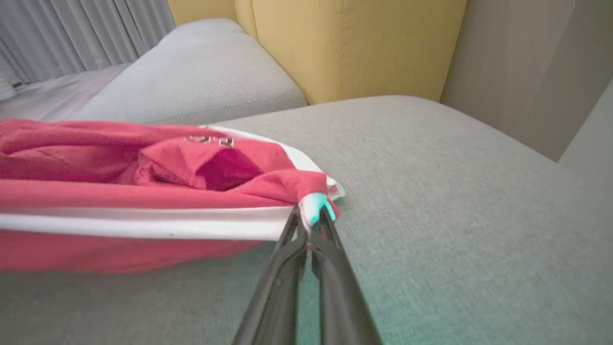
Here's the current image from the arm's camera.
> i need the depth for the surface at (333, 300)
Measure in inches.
Approximately 2.5 in.
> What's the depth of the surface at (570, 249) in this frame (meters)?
Approximately 0.154 m.
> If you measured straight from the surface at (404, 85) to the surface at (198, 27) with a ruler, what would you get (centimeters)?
Approximately 178.8 cm.
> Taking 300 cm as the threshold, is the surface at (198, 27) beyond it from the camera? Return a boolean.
False
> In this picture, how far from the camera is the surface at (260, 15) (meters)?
Approximately 1.077 m.
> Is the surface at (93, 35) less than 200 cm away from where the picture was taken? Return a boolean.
False
